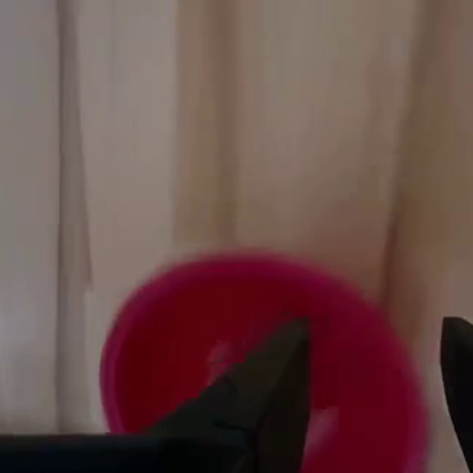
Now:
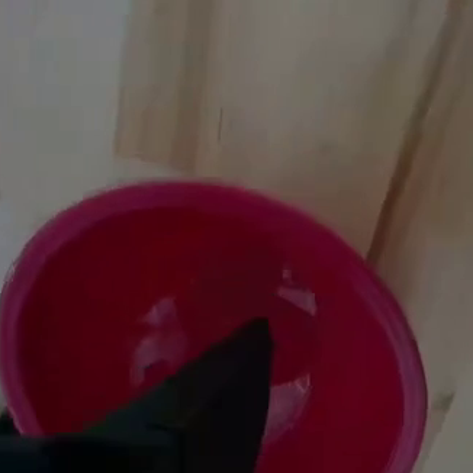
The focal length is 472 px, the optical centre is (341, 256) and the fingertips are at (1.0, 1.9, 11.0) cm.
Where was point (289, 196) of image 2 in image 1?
[307, 253]
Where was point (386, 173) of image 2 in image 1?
[382, 223]
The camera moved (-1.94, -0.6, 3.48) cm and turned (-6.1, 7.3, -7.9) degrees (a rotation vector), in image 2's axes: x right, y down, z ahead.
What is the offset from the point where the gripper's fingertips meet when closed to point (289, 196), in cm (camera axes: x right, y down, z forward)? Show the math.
Match in image 1: (307, 253)
Lens distortion: small
Corrected for the turn = (307, 253) rotated by (6.1, -7.3, 7.9) degrees = (250, 193)
Shift in x = 250 - 289 = -39 px
Pixels from centre = 250 - 341 = -91 px
Depth = (focal length * move right - pixels from centre * move ahead) / shift = (472 * (-1.94) - (-91) * 3.48) / (-39) = (-915.68 - (-316.68)) / (-39) = -599 / (-39) = 15.4 cm
Right of the camera = (x - centre x) * depth / focal length = (289 - 341) * 15.4 / 472 = -1.7 cm
Down from the camera = (y - centre y) * depth / focal length = (196 - 256) * 15.4 / 472 = -2.0 cm
Offset = (right, down, depth) - fingertips = (-1.7, -2.0, 15.4) - (1.0, 1.9, 11.0) = (-2.7, -3.9, 4.4) cm
Between the fingers? no
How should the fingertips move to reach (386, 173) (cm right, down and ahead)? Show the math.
Match in image 1: (382, 223)
Lens distortion: small
Corrected for the turn = (382, 223) rotated by (6.1, -7.3, 7.9) degrees = (330, 174)
Shift in x = 330 - 386 = -56 px
Pixels from centre = 330 - 341 = -11 px
Depth = (focal length * move right - pixels from centre * move ahead) / shift = (472 * (-1.94) - (-11) * 3.48) / (-56) = (-915.68 - (-38.28)) / (-56) = -877.4 / (-56) = 15.7 cm
Right of the camera = (x - centre x) * depth / focal length = (386 - 341) * 15.7 / 472 = 1.5 cm
Down from the camera = (y - centre y) * depth / focal length = (173 - 256) * 15.7 / 472 = -2.8 cm
Offset = (right, down, depth) - fingertips = (1.5, -2.8, 15.7) - (1.0, 1.9, 11.0) = (0.5, -4.7, 4.7) cm
Between the fingers? no
